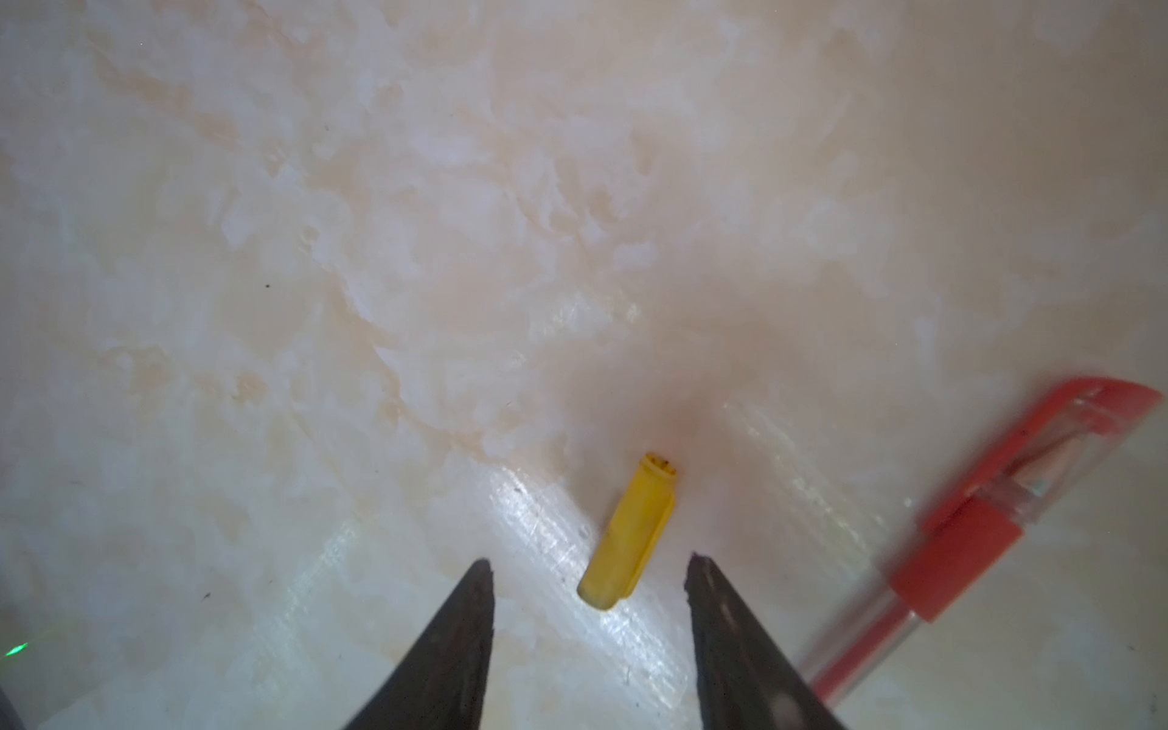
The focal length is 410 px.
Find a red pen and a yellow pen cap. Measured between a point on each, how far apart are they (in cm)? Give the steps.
Red pen: pixel (979, 543), depth ≈ 10.0 cm
Yellow pen cap: pixel (632, 536), depth ≈ 11.6 cm
Gap across the image ≈ 8.3 cm
Depth gap = 11.6 − 10.0 = 1.6 cm
Distance = √(gap across the image² + depth gap²) = √(8.3² + 1.6²) = 8.5 cm
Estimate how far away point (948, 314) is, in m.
0.10
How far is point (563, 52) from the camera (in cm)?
12.1
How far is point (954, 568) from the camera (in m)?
0.10
